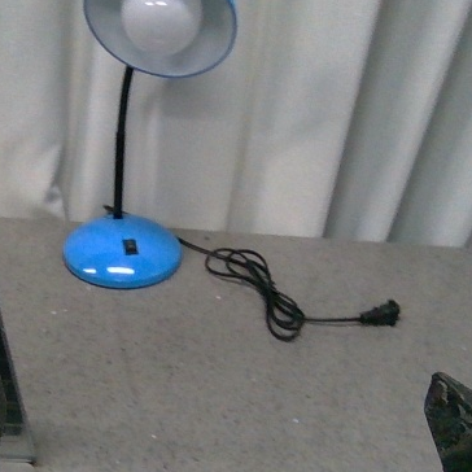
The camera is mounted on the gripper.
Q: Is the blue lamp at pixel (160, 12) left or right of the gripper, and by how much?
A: Left: 11 mm.
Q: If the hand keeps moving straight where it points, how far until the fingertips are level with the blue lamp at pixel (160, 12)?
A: 334 mm.
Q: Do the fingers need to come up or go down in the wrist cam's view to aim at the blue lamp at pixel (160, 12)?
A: Up.
